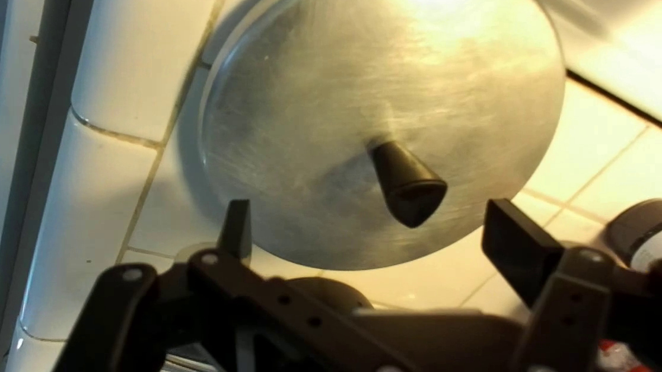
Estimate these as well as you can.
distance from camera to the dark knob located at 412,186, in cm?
Estimated at 15.1 cm.
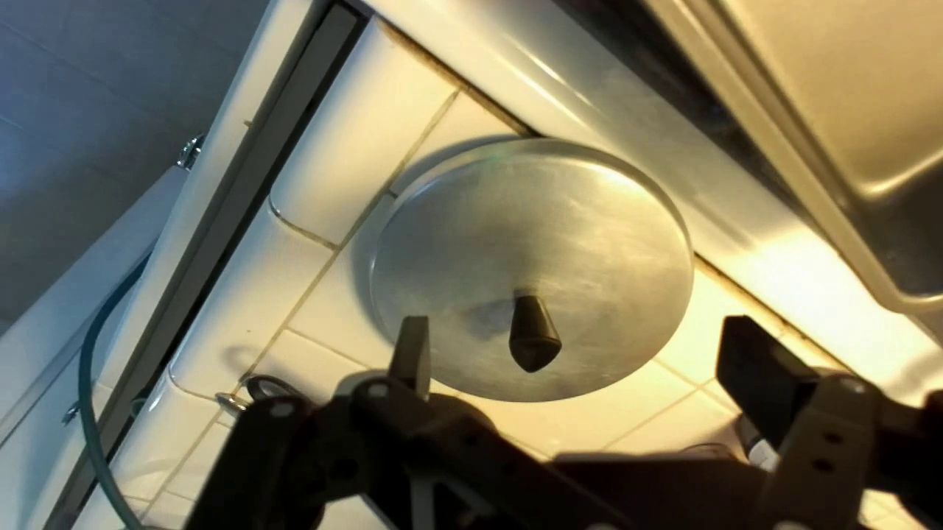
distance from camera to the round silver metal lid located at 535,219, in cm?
Estimated at 22.7 cm.
